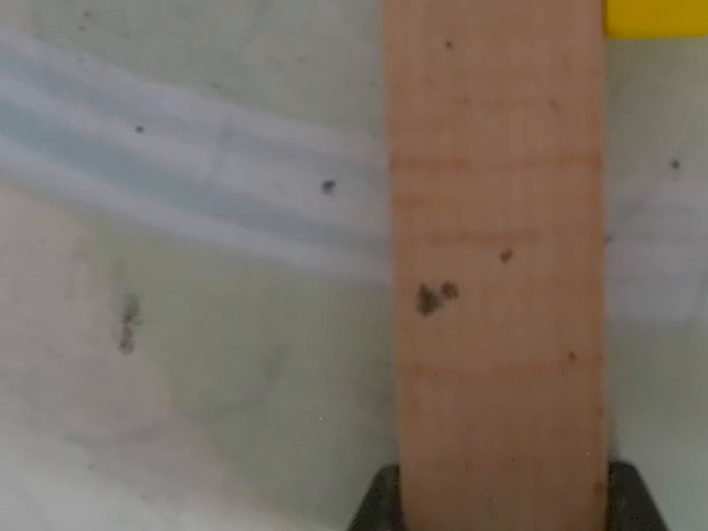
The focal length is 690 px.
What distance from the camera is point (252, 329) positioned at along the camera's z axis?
0.105 meters

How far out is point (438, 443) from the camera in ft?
0.282

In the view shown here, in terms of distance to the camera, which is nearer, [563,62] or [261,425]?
[563,62]

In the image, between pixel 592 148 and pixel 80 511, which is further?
pixel 80 511

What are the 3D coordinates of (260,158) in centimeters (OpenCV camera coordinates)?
(-1.2, -1.4, 9.7)

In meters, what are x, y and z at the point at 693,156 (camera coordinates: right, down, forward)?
(0.044, -0.013, 0.084)

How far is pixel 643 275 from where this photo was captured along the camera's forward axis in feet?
0.294

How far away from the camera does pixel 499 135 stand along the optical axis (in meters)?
0.075

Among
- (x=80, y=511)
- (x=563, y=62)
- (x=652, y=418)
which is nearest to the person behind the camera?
(x=563, y=62)

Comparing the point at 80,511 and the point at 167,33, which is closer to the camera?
the point at 167,33

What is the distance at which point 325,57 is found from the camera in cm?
9.1

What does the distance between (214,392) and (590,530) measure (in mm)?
54

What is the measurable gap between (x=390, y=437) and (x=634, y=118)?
0.177 feet

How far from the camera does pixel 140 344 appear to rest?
0.109 m

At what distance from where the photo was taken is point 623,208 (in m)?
0.088

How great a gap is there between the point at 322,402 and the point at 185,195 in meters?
0.033

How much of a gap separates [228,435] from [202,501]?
0.010 metres

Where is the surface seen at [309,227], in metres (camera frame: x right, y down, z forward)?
(-0.005, -0.005, 0.099)

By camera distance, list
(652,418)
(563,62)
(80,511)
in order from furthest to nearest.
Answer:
(80,511) → (652,418) → (563,62)

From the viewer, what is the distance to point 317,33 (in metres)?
0.091

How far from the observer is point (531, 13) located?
0.070m
